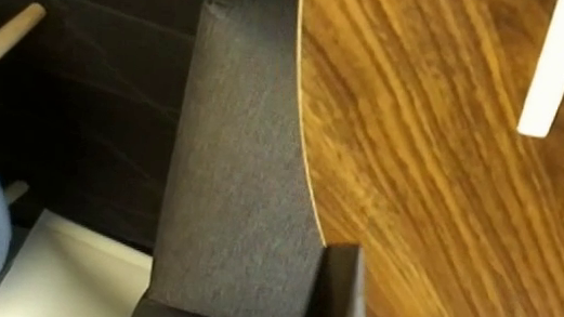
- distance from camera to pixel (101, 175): 6.5 ft
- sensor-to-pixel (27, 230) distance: 7.0 ft
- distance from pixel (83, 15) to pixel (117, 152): 1.2 ft
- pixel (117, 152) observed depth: 6.3 ft
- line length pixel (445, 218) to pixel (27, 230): 6.3 ft
